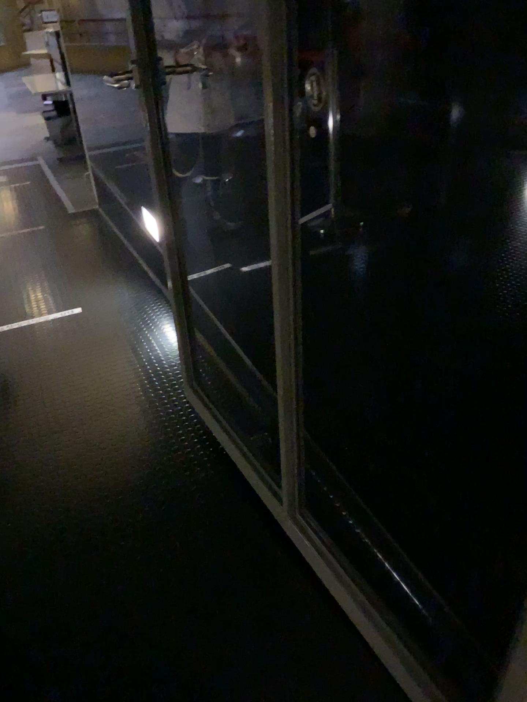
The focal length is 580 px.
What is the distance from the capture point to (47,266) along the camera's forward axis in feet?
11.6

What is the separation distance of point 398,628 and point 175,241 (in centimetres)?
111

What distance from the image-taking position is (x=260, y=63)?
3.16 feet

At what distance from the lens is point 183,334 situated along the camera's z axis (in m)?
1.94

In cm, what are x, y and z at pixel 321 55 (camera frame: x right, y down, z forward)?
(9, -45, 90)

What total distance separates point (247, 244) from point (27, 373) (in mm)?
1568

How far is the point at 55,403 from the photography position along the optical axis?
7.32 feet

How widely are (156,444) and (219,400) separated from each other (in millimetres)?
296

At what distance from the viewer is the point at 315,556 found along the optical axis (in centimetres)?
142

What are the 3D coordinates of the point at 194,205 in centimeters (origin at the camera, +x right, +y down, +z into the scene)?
(-17, -35, 146)

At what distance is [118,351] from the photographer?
101 inches

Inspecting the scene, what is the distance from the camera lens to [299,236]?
41.3 inches

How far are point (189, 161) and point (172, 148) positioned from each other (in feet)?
0.22

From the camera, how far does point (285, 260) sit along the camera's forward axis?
109 centimetres

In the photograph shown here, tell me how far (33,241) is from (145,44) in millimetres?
2813

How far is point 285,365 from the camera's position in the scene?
1.24 meters

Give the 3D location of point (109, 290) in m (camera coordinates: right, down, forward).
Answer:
(-0.82, -0.28, 3.15)
